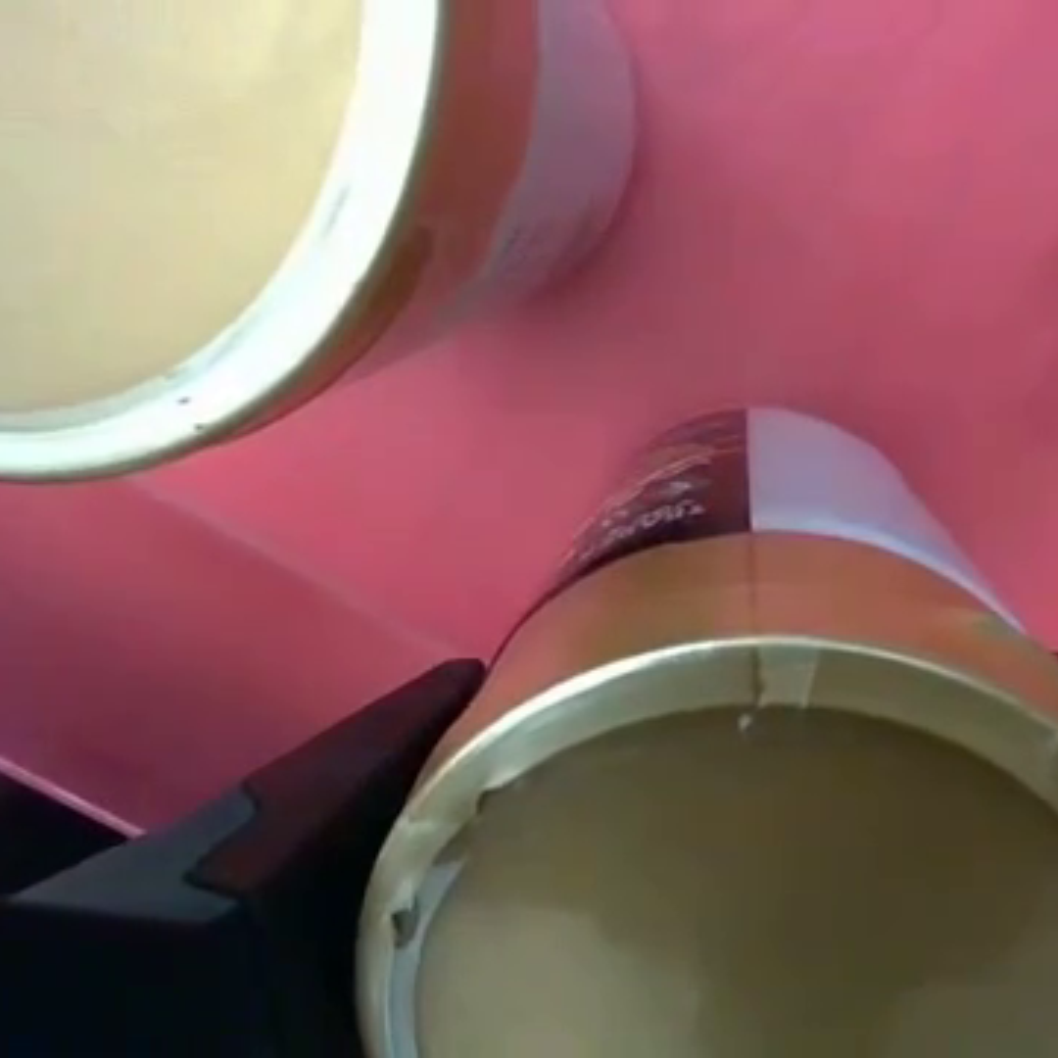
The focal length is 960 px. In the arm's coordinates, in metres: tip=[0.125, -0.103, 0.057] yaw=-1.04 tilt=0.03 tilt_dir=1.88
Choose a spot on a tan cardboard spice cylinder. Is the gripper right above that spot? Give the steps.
Tan cardboard spice cylinder: at (783, 836)
Going straight down, the gripper lands at: (739, 704)
Offset right in the picture ≈ 0.000 m
Offset up in the picture ≈ 0.014 m, ignoring height (the point only appears below the landing spot because of the viewpoint)
Picture right, in the arm's axes = (cos(yaw), sin(yaw)) = (cos(-1.04), sin(-1.04)) = (0.506, -0.862)
Picture up, in the arm's axes = (-sin(yaw), cos(yaw)) = (0.862, 0.506)
Move = offset right × picture right + offset up × picture up = 0.000 × (0.506, -0.862) + 0.014 × (0.862, 0.506) = (0.012, 0.007) m
New position = tip + move = (0.125, -0.103) + (0.012, 0.007) = (0.137, -0.096) m
Distance to move = √(0.012² + 0.007²) = 0.014 m
Lined up (within 0.02 m)? 0.014 < 0.02, so yes
